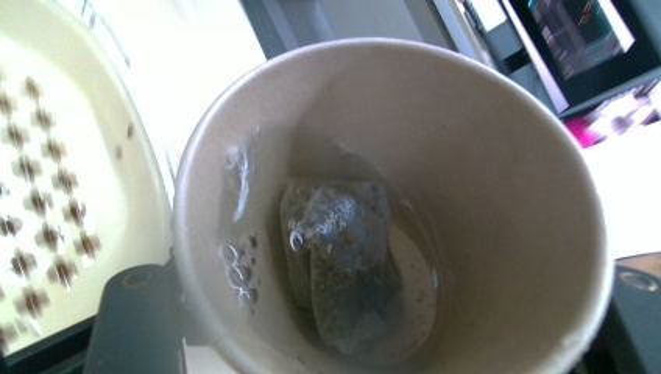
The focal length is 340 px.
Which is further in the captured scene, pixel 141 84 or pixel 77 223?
pixel 141 84

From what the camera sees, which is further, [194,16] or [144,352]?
[194,16]

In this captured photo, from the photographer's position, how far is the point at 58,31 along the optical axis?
230 mm

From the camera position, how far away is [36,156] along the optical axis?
0.205 m

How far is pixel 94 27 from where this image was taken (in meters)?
0.266

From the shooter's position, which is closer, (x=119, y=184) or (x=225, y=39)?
(x=119, y=184)

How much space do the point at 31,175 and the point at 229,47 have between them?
0.241m

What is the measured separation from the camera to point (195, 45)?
0.341 meters

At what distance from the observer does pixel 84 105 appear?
0.237 metres

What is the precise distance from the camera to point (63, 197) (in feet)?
0.680

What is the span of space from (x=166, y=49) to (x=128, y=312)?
31.9 cm

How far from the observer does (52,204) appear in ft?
0.661

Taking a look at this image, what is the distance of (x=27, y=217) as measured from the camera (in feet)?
0.624

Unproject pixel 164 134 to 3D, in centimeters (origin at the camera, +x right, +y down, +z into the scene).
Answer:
(-13.6, -4.3, 27.7)

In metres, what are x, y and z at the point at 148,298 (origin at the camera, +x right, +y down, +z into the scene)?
(-0.033, 0.020, 0.061)

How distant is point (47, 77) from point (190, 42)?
0.141 metres

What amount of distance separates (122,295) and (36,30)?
0.842 feet
